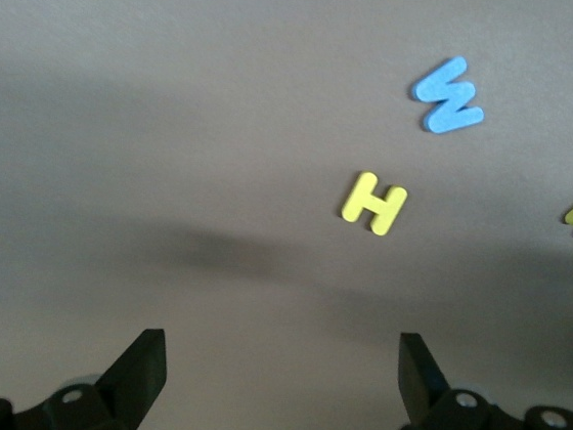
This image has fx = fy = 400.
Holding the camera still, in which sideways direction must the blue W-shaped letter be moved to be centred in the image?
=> left
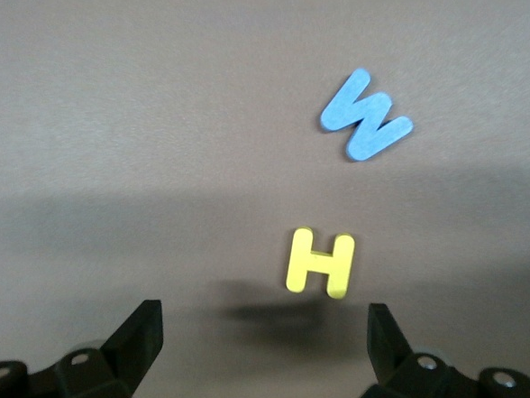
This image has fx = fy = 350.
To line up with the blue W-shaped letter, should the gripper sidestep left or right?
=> right
